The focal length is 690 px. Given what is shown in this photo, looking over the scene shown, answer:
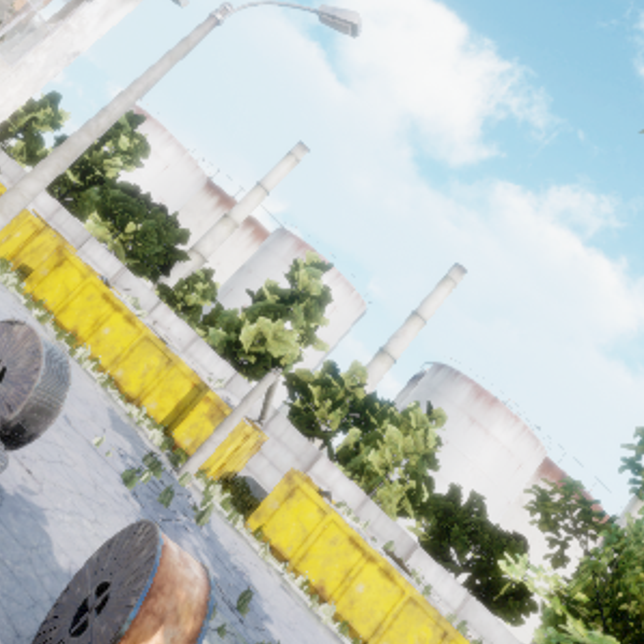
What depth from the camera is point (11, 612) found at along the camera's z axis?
9.43 metres

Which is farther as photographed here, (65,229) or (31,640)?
(65,229)

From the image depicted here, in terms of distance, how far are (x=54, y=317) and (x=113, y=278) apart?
8120 millimetres

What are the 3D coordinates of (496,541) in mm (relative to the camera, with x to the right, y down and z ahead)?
(8977, 10806, 38270)

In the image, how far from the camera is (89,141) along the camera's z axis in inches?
487

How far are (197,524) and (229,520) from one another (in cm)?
497

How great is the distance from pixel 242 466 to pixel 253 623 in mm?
14945

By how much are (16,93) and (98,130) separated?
17.4 ft

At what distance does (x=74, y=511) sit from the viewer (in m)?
14.1

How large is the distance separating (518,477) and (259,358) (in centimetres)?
3615

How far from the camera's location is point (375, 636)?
25.9 m

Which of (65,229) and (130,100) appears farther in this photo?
(65,229)

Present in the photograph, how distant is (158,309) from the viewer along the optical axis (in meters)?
37.3

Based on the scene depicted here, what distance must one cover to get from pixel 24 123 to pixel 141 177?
1081 inches

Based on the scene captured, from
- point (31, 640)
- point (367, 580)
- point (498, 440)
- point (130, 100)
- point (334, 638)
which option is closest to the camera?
point (31, 640)

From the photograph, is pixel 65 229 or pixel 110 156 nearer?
pixel 65 229

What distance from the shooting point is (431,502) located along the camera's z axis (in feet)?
129

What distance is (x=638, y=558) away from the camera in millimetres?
10371

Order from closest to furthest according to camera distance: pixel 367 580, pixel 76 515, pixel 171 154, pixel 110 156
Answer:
pixel 76 515 < pixel 367 580 < pixel 110 156 < pixel 171 154

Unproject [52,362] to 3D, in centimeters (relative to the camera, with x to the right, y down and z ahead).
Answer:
(-471, 59, 1239)

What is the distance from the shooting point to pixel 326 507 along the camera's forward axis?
27.0 meters

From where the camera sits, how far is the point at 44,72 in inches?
637

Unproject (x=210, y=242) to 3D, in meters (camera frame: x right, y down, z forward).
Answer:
(-11.41, -8.56, 69.63)
